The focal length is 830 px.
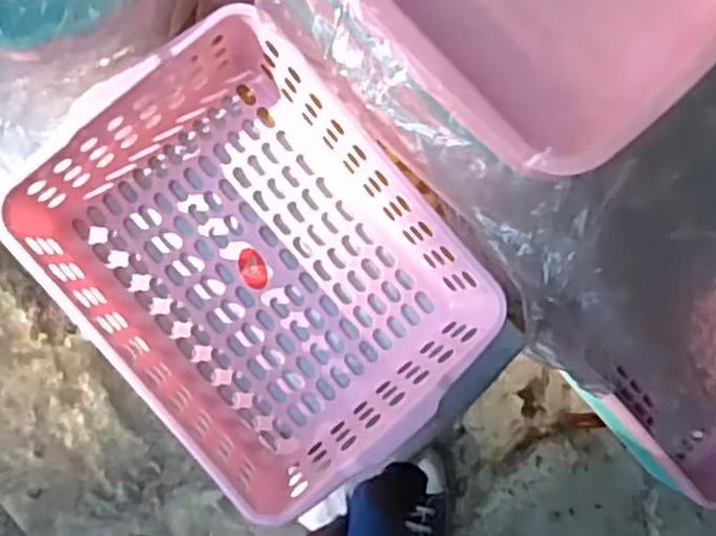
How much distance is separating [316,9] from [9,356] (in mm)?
767

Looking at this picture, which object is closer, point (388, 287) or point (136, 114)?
point (136, 114)

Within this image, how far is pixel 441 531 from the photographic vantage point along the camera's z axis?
1.073 metres

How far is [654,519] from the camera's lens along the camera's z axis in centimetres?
112.6

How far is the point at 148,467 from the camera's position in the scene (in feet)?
3.543

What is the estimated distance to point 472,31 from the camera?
50.6 cm

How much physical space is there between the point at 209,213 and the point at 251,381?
0.135 meters

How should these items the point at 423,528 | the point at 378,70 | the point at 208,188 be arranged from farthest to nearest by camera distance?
the point at 423,528 → the point at 208,188 → the point at 378,70

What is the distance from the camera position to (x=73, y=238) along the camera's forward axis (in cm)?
62.7

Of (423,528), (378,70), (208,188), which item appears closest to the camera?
(378,70)

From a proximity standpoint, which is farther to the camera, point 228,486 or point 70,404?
point 70,404

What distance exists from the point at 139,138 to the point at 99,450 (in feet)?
1.884

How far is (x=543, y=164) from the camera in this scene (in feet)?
1.510

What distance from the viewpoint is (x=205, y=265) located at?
2.110 feet

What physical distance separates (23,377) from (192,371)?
0.520 m

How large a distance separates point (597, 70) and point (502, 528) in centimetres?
77.1

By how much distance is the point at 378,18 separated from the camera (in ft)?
1.523

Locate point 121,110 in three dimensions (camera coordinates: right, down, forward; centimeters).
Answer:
(-16.1, -10.8, 56.2)

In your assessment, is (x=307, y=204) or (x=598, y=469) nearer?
(x=307, y=204)

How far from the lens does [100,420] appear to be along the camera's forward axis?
1.070 meters

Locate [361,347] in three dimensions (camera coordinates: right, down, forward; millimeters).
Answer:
(2, 63, 656)

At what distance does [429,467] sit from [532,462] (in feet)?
0.509

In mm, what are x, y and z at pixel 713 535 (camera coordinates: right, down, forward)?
(477, 359, 1118)
